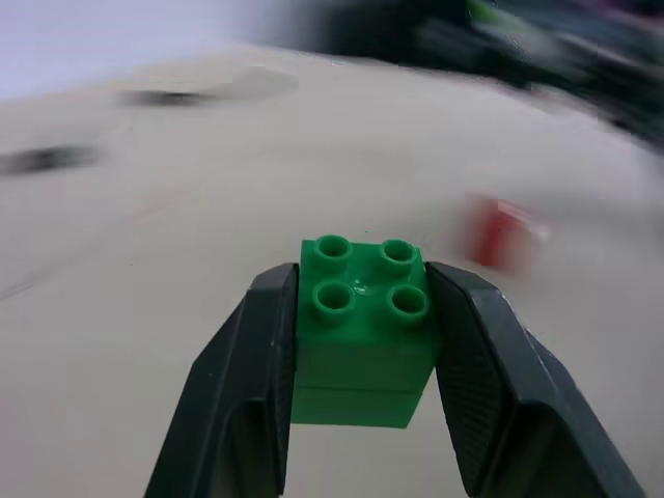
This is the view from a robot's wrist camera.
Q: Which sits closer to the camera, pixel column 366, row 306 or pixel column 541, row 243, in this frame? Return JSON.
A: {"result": "pixel column 366, row 306"}
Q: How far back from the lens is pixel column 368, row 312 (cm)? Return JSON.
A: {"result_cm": 8.9}
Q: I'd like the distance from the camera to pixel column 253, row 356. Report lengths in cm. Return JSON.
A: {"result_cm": 6.5}
